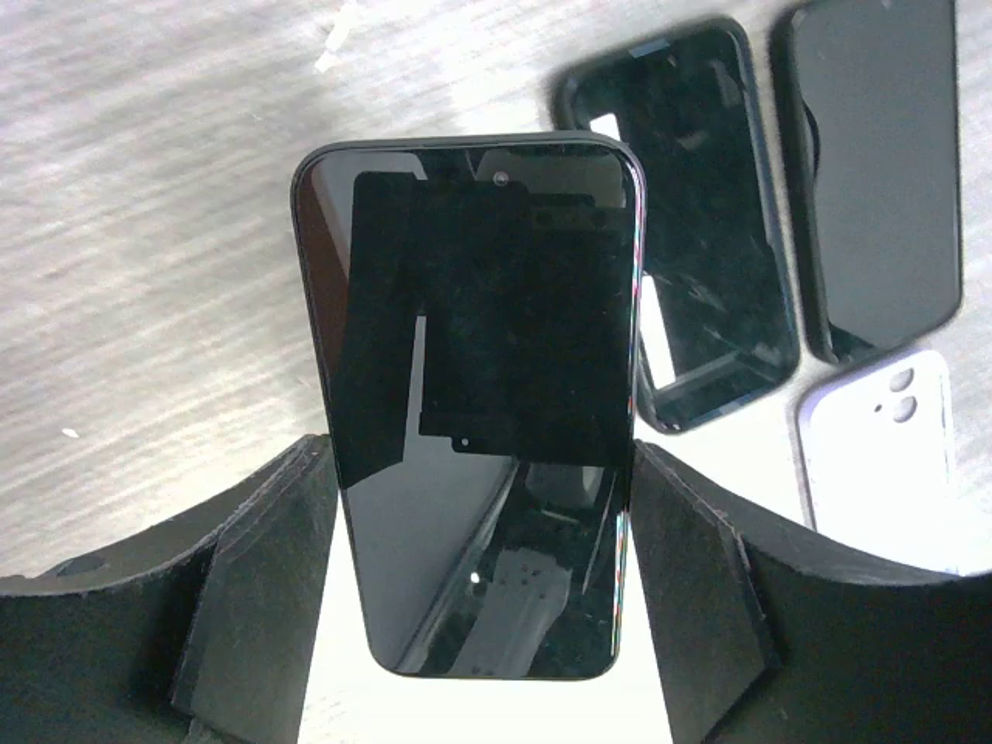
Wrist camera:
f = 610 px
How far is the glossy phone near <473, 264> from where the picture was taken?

12.4 centimetres.

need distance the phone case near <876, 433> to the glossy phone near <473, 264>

26.8 centimetres.

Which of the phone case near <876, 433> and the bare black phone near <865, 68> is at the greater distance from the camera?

The phone case.

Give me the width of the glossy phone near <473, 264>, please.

6.8 centimetres.

